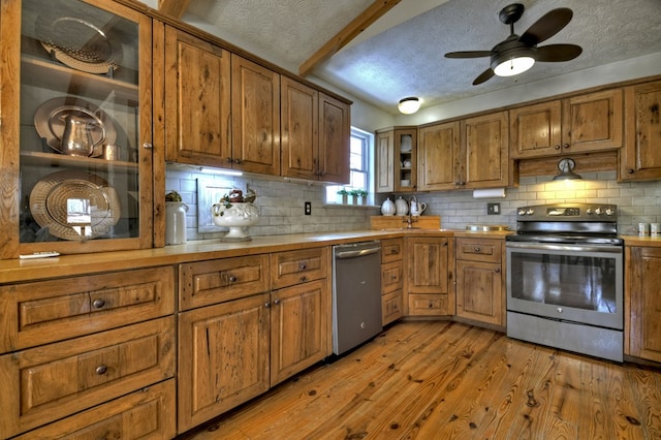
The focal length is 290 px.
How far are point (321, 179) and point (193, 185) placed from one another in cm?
106

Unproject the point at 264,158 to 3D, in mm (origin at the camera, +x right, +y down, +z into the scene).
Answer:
(-488, -457, 2162)

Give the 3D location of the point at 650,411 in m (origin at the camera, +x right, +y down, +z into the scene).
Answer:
(1.78, 1.07, 1.62)

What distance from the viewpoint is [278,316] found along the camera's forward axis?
1.77 m

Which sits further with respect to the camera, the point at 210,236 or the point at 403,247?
the point at 403,247

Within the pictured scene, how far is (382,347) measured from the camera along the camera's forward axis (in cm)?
245

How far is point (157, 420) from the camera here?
129 cm

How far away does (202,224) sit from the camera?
2107 millimetres

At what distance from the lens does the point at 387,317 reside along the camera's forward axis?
9.14 feet

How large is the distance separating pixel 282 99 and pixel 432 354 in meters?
2.35

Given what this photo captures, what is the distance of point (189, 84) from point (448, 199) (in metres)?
3.13

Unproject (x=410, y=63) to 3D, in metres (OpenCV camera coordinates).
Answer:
(0.76, -1.49, 2.77)

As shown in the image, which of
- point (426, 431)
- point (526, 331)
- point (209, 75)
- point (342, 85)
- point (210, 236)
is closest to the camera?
point (426, 431)

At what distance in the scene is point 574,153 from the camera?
2.74 meters

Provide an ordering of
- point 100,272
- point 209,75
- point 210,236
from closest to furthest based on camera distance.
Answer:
point 100,272
point 209,75
point 210,236

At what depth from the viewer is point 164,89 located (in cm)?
164

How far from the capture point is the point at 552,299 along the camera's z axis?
2.48 m

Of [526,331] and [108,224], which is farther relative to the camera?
[526,331]

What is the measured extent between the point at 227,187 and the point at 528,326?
9.22 ft

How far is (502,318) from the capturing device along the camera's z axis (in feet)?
8.91

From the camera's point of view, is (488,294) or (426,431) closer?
(426,431)

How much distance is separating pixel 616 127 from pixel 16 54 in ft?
13.1

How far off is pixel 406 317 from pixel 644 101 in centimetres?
277
